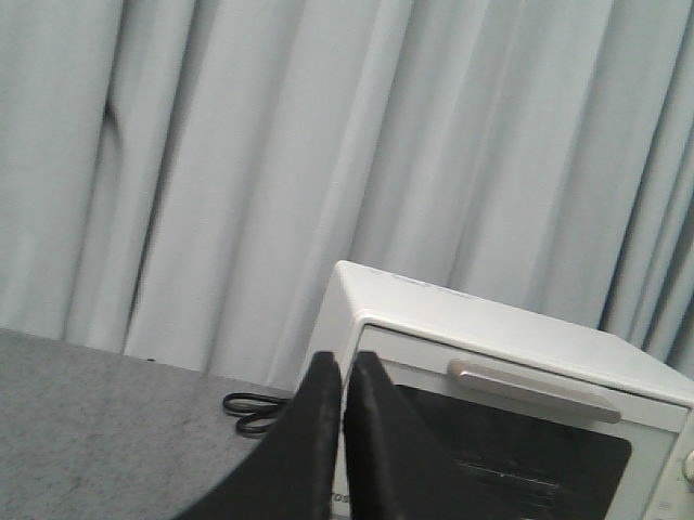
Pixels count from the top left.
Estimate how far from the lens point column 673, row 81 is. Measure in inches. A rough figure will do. Somewhere near 28 in.
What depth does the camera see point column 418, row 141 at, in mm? It's about 708 mm away.
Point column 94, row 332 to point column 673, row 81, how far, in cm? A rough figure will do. 82 cm
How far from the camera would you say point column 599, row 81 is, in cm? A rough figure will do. Depth: 71 cm.
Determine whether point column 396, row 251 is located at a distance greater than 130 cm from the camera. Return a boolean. false
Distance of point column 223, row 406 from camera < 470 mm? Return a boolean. false
